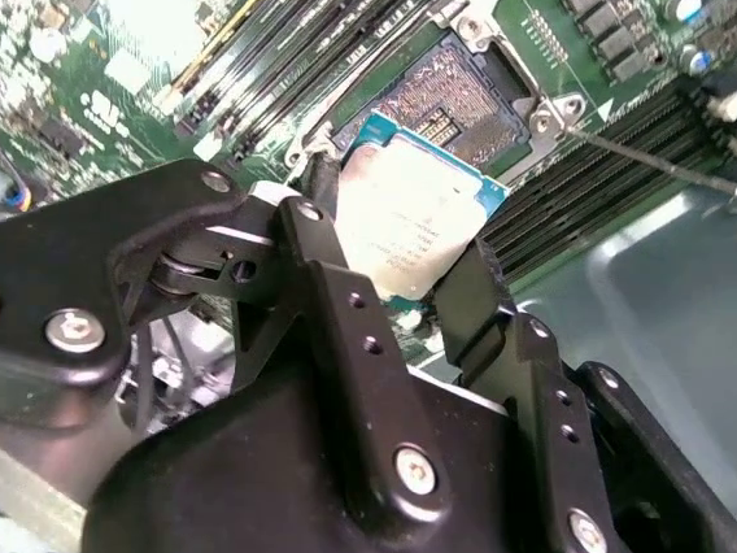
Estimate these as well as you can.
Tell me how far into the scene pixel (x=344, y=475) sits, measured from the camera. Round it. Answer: I'd say 3 inches.
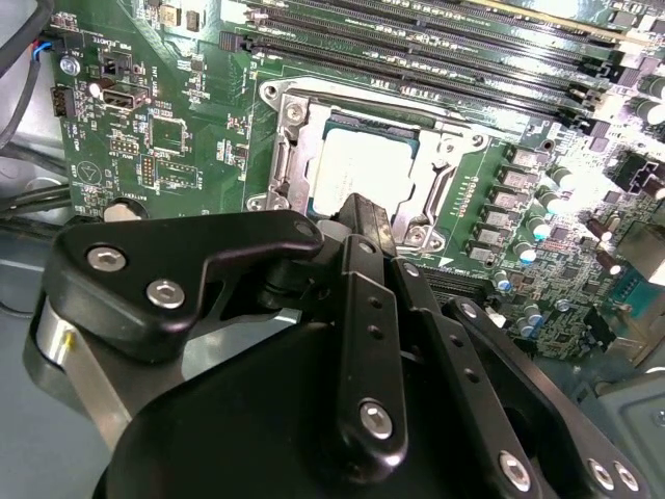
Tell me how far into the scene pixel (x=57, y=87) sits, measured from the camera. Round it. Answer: I'd say 7 inches.
